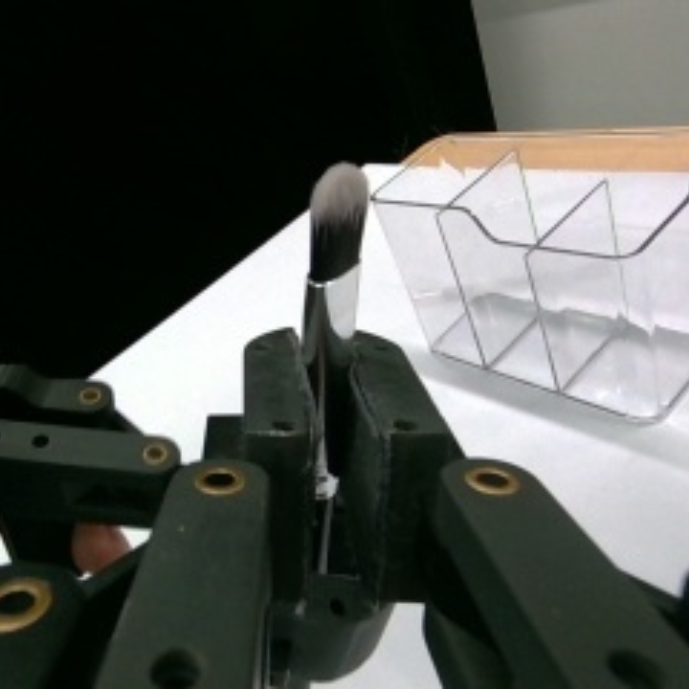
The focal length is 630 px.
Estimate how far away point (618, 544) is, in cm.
22.6
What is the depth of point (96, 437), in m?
0.13
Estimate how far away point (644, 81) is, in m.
1.32
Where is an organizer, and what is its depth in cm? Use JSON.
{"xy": [615, 322], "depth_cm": 23.3}
